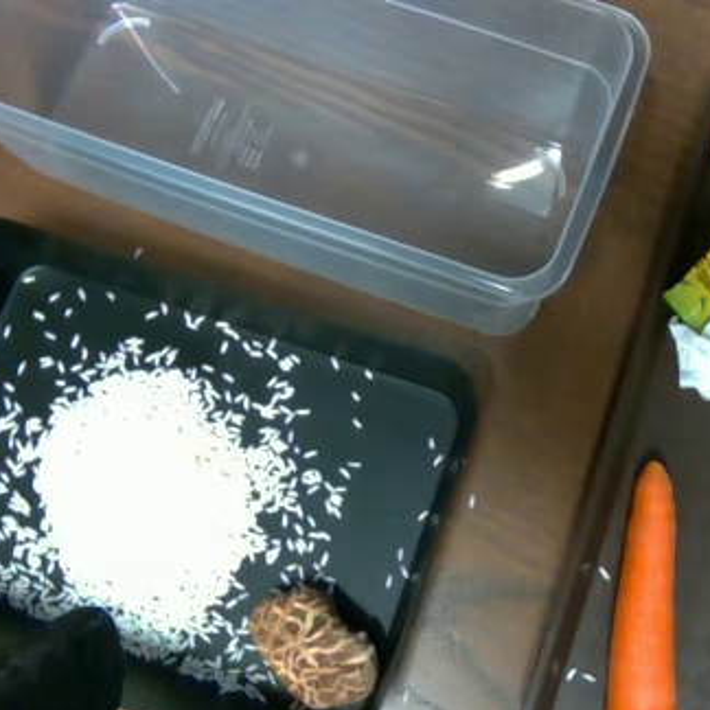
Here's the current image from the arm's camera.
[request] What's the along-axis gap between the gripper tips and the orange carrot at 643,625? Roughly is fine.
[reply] 17 centimetres
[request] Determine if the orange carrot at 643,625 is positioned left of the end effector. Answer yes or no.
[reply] no
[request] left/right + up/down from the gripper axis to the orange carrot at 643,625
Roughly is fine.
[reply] 8 centimetres to the right, 16 centimetres down
